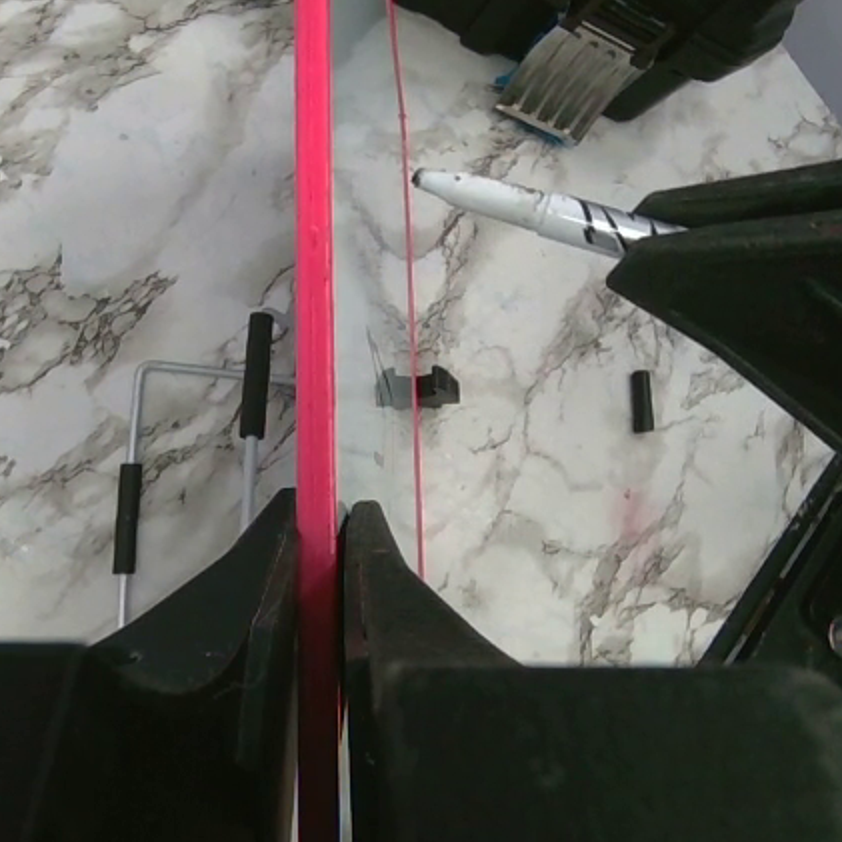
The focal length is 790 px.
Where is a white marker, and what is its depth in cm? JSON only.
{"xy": [571, 221], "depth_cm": 16.7}
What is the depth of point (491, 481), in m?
0.46
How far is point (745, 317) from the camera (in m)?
0.16
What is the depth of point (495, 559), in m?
0.45
